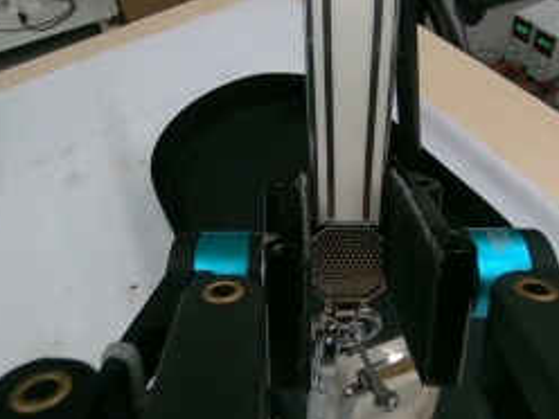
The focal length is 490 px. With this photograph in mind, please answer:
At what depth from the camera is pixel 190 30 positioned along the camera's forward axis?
51.1 centimetres

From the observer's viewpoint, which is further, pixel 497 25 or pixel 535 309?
pixel 497 25

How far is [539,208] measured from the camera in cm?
29.1

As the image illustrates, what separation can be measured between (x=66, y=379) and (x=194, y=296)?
18 mm

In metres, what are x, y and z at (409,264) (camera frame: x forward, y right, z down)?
(0.085, 0.023, 0.010)

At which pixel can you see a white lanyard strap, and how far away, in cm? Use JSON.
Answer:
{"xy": [350, 73], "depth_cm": 8.4}

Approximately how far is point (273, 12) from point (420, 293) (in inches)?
18.90

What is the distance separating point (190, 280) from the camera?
78mm

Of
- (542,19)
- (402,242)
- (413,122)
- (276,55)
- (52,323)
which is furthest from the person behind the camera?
(542,19)

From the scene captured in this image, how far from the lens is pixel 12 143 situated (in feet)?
1.402

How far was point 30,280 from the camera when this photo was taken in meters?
0.321

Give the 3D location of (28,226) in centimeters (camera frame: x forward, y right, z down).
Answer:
(35.5, -17.8, 1.2)

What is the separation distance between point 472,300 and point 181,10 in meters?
0.590

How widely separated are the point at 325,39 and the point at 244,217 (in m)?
0.246

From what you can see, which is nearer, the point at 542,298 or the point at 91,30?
the point at 542,298

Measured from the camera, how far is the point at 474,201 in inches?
10.50

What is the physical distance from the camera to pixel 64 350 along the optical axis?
0.282 metres

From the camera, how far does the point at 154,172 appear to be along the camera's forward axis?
0.328 meters
